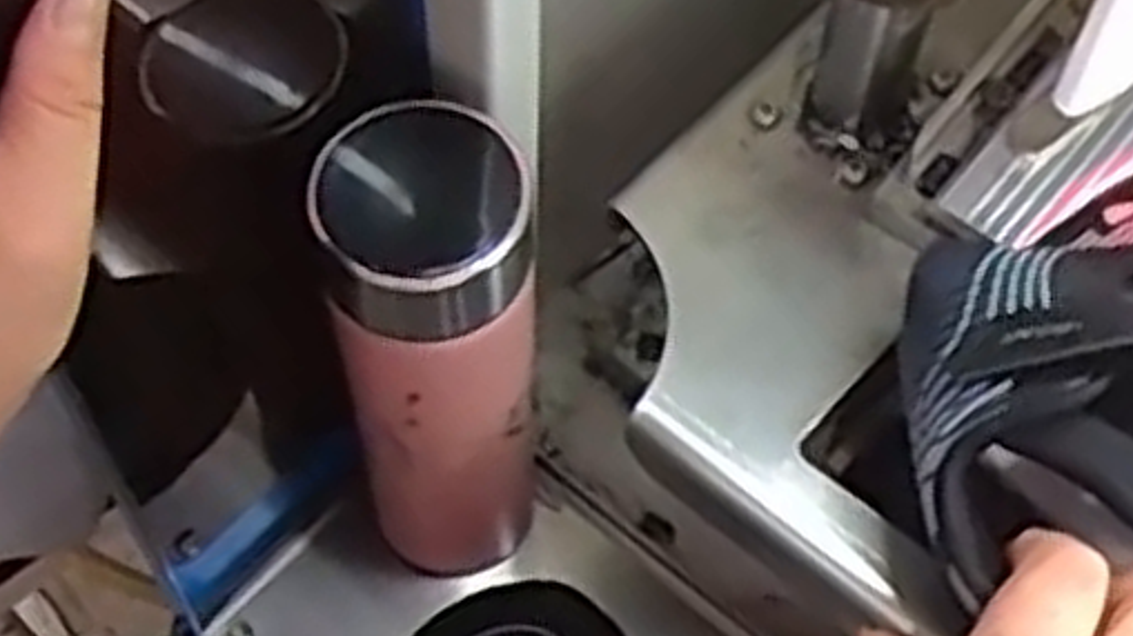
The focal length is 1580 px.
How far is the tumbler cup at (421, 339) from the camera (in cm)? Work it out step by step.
Endpoints: (396, 100), (502, 562)
Actual size: about 16.4 cm
Size in pixels = sqrt((502 - 396)^2 + (562 - 100)^2) = 474 px
Distance = focal length * actual size / size in pixels = 1580 * 16.4 / 474 = 54.7 cm
